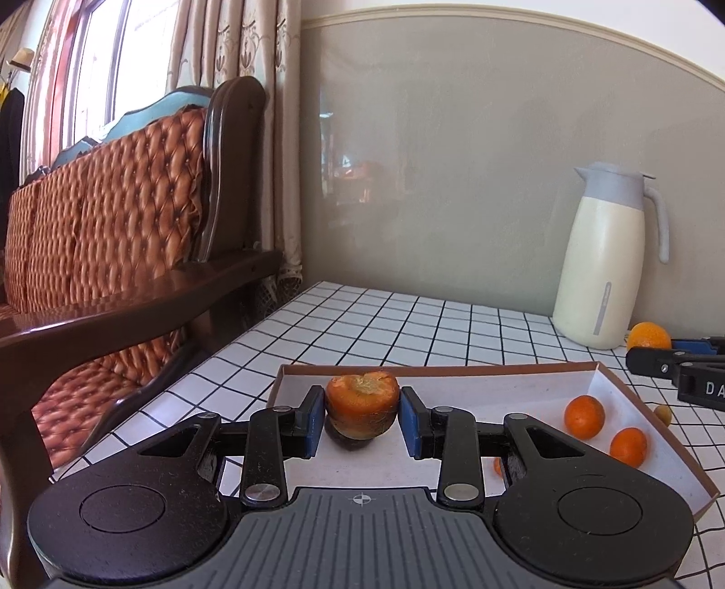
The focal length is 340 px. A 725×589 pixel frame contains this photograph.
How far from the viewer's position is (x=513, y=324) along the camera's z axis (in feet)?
1.647

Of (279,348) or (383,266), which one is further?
(383,266)

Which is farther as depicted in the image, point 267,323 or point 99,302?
point 267,323

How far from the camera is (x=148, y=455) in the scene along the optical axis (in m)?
0.069

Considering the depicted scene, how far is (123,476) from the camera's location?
55mm

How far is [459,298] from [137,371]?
65.9cm

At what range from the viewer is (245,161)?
1.793 feet

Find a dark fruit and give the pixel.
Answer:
(347, 441)

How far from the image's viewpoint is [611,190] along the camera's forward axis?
0.357 metres

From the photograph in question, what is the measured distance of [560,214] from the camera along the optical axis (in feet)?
1.659

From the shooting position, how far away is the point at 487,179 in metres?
0.532

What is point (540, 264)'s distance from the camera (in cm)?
54.8

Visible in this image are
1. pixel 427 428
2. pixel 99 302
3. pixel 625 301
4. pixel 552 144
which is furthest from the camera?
pixel 552 144

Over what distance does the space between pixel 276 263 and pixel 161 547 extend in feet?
1.984

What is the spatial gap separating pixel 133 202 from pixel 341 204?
16.75 inches

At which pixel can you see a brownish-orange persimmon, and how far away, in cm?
(363,410), 13.5 cm

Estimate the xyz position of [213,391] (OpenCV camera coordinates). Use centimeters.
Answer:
(-15.3, 8.1, 32.0)

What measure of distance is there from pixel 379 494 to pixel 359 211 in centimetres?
61.6

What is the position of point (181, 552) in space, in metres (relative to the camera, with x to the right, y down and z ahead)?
(-0.030, 0.040, 0.040)

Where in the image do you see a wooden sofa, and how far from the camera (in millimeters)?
[113, 253], 559 millimeters

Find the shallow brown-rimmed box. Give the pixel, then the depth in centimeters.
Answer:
[453,369], 29.7 centimeters
